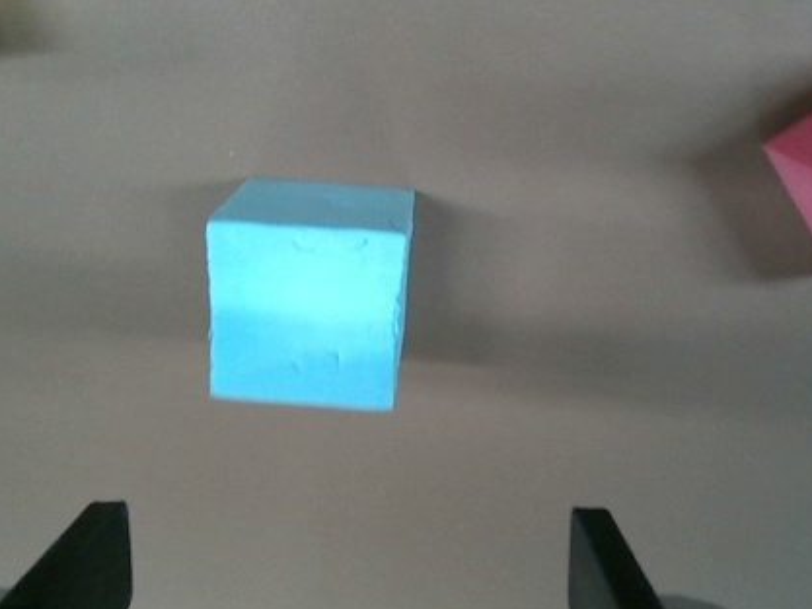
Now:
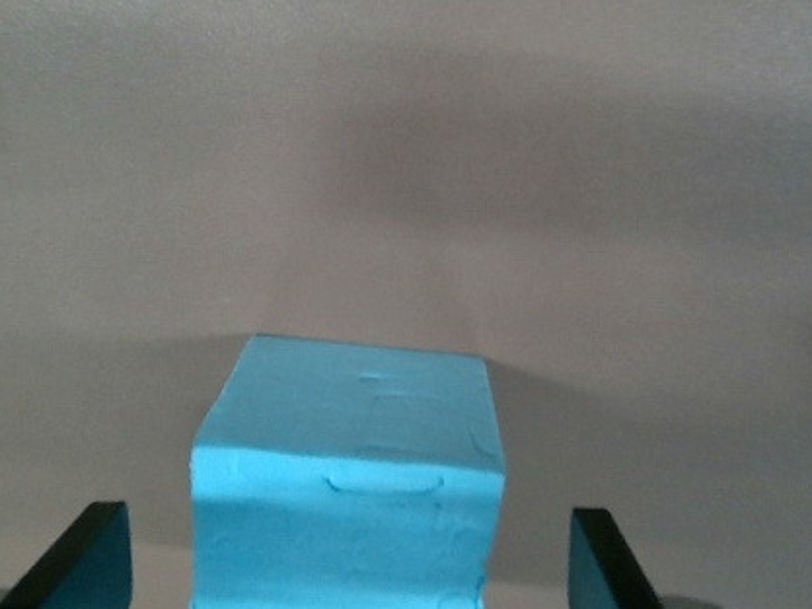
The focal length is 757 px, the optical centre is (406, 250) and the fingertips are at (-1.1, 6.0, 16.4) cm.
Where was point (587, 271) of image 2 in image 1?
[485, 123]
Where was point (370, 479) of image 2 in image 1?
[320, 241]
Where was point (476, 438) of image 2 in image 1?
[393, 221]
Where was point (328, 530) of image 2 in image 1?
[295, 278]
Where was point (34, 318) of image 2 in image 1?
[95, 172]
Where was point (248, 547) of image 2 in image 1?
[244, 292]
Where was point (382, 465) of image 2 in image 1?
[327, 231]
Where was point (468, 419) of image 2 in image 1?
[391, 213]
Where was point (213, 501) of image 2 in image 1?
[221, 259]
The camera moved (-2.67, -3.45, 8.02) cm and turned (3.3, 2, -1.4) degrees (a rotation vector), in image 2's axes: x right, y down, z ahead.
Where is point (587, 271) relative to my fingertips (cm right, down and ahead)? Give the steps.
Match in image 1: (485, 123)
Lens distortion: small
With the camera's turn undone = (485, 123) rotated by (-3.3, -2, 1.4) degrees = (460, 169)
Shift in x = 460 − 587 = -127 px
Pixels from centre = 460 − 406 = 54 px
Depth = (focal length × move right − pixels from centre × move ahead) ÷ shift = (757 × (-2.67) − 54 × 8.02) ÷ (-127) = (-2021.19 − 433.08) ÷ (-127) = -2454.27 ÷ (-127) = 19.3 cm
Right of the camera = (x − centre x) × depth ÷ focal length = (587 − 406) × 19.3 ÷ 757 = 4.6 cm
Down from the camera = (y − centre y) × depth ÷ focal length = (271 − 250) × 19.3 ÷ 757 = 0.5 cm
Offset = (right, down, depth) − fingertips = (4.6, 0.5, 19.3) − (-1.1, 6.0, 16.4) = (5.7, -5.5, 2.9) cm
Would closing now pinch that exact spot? no
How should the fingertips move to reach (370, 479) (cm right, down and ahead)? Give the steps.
Match in image 1: (320, 241)
Lens distortion: small
With the camera's turn undone = (320, 241) rotated by (-3.3, -2, 1.4) degrees = (293, 282)
Shift in y = 282 − 479 = -197 px
Pixels from centre = 282 − 250 = 32 px
Depth = (focal length × move down − pixels from centre × move ahead) ÷ shift = (757 × (-3.45) − 32 × 8.02) ÷ (-197) = (-2611.65 − 256.64) ÷ (-197) = -2868.29 ÷ (-197) = 14.6 cm
Right of the camera = (x − centre x) × depth ÷ focal length = (370 − 406) × 14.6 ÷ 757 = -0.7 cm
Down from the camera = (y − centre y) × depth ÷ focal length = (479 − 250) × 14.6 ÷ 757 = 4.4 cm
Offset = (right, down, depth) − fingertips = (-0.7, 4.4, 14.6) − (-1.1, 6.0, 16.4) = (0.4, -1.6, -1.8) cm
Would closing now pinch that exact spot? maybe
